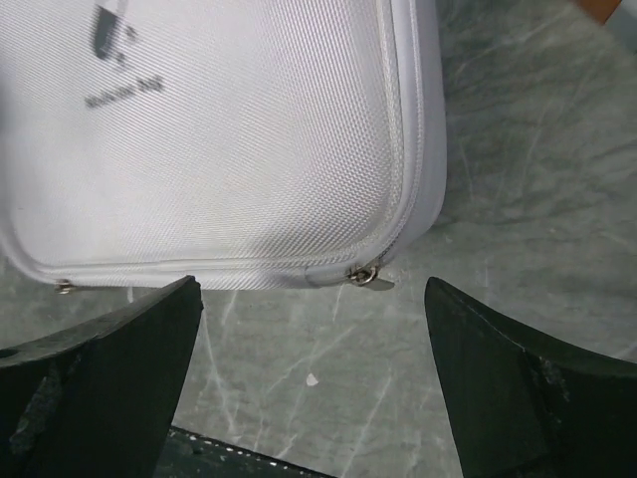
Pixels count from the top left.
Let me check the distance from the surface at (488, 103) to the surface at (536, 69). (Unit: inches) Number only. 1.0
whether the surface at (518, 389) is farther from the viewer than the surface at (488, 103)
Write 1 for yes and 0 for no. 0
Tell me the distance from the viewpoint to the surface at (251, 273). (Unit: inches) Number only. 6.6
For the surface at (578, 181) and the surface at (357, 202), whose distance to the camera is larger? surface at (578, 181)
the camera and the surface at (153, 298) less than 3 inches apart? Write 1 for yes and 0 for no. 0
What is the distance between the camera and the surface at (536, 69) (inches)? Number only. 7.5
